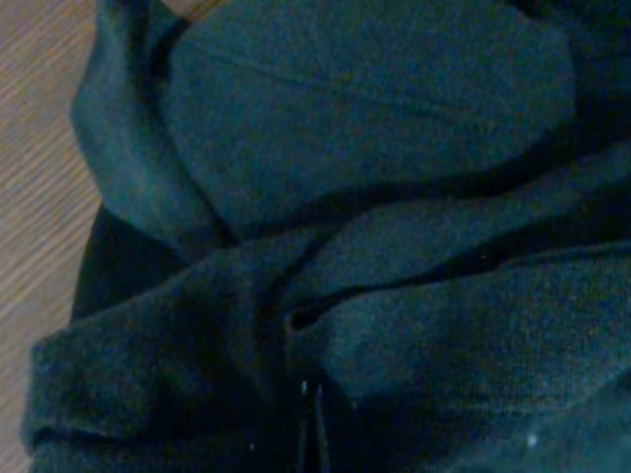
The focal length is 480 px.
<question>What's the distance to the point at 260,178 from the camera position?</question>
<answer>106 mm</answer>
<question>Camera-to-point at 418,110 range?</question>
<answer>101 mm</answer>
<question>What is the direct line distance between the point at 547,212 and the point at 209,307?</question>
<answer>74 mm</answer>
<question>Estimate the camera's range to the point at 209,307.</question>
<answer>103 mm</answer>
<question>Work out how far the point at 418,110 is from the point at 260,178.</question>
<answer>37 mm</answer>
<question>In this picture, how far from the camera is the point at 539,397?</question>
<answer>90 mm</answer>
